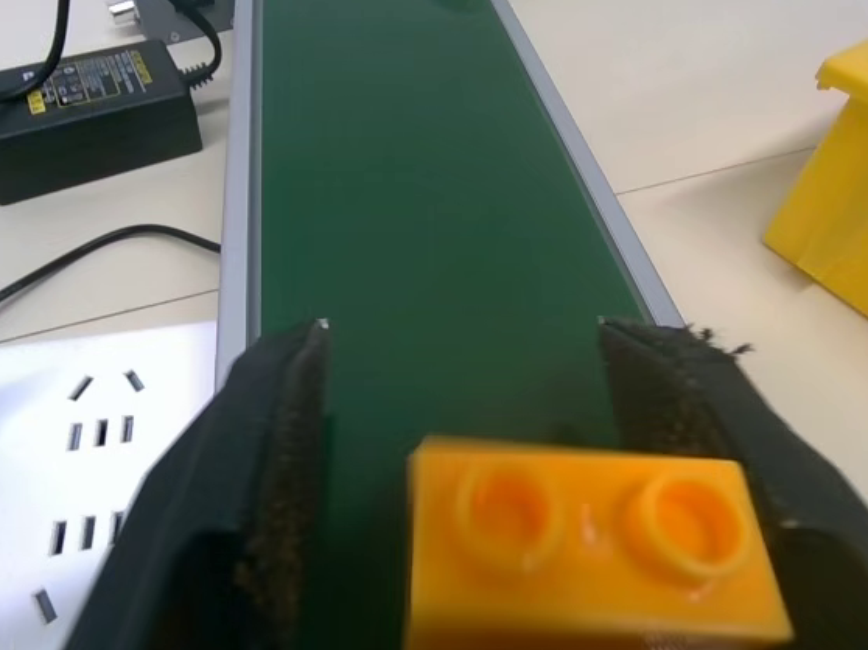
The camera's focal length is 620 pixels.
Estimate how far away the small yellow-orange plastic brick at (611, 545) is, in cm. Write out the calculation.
Physical size ≈ 3.6 cm
Endpoints: (411, 545), (764, 545)
Size in the image = 764 - 411 = 353 px
Distance from the camera = focal length × physical size / size in the image = 620 × 3.6 / 353 = 6.3 cm
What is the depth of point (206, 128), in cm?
28.7
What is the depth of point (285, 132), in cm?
16.7
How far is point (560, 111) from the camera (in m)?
0.18
